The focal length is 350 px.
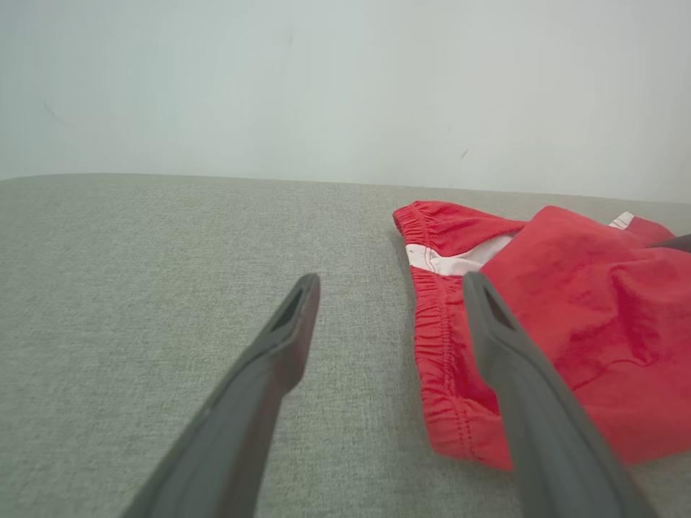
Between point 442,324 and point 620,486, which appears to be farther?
point 442,324

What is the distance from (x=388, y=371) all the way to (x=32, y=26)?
23.97 inches

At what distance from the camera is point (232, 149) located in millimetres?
554

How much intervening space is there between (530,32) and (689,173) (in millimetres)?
433

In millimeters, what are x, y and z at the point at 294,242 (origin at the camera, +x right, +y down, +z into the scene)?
(-38, -12, 275)

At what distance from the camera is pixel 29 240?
27.3 cm

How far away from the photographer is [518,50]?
0.486m

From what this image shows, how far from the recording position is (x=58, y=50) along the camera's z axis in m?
0.479

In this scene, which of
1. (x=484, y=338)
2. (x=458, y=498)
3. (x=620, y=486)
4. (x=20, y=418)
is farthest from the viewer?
(x=20, y=418)

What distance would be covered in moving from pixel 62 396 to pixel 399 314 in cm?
17.1

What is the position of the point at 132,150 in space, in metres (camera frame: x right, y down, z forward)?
(-0.309, -0.158, 0.549)

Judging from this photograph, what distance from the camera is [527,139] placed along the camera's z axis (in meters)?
0.550

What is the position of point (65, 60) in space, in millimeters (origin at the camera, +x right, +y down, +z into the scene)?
(-360, -257, 485)

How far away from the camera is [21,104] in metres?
0.510

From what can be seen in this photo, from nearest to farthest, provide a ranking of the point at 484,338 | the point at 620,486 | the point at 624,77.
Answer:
the point at 620,486 < the point at 484,338 < the point at 624,77

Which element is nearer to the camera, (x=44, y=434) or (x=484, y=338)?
(x=484, y=338)

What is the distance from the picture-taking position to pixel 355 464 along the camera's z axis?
0.145m

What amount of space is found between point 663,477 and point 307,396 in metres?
0.172

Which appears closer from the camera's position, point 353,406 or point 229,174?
point 353,406

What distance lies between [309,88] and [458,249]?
14.84 inches

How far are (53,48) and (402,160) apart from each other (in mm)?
484

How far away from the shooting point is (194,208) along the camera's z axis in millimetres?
322

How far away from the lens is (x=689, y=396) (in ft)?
0.492
